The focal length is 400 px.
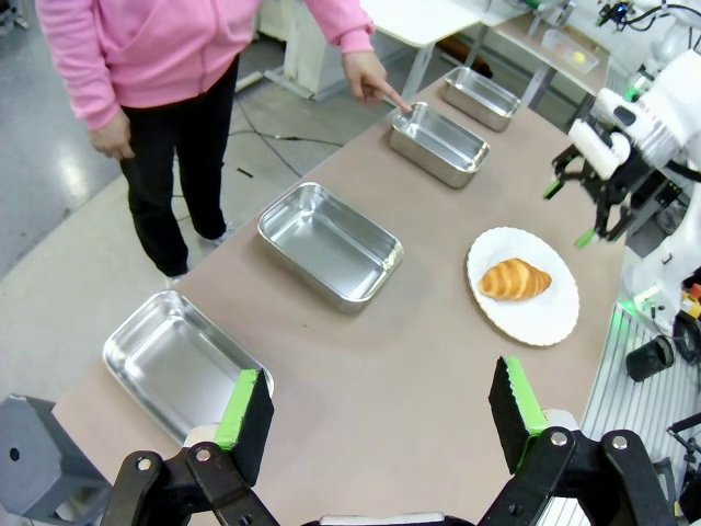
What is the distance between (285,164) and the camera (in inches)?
73.72

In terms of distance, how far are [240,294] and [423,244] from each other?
297 millimetres

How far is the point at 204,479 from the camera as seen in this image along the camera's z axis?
85 mm

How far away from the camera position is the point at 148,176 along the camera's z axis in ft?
3.047

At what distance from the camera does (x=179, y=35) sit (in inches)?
22.88

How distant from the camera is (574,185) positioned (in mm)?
822

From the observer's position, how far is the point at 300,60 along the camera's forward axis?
205.5 centimetres

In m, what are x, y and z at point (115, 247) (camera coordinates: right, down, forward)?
(-0.983, -0.091, 1.465)

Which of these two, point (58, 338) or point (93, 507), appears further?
point (58, 338)

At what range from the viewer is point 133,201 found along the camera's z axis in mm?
1024

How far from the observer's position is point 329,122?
6.897 feet

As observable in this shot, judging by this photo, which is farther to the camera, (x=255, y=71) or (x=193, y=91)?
(x=255, y=71)

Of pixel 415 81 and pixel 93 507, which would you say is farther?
pixel 415 81

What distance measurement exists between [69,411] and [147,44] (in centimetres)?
59.6

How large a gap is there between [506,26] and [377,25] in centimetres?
69.2

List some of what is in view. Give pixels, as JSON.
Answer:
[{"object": "container", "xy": [438, 144]}]

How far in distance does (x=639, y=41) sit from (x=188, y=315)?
108.43 inches

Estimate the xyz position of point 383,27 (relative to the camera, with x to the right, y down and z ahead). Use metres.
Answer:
(0.101, -0.727, 1.047)
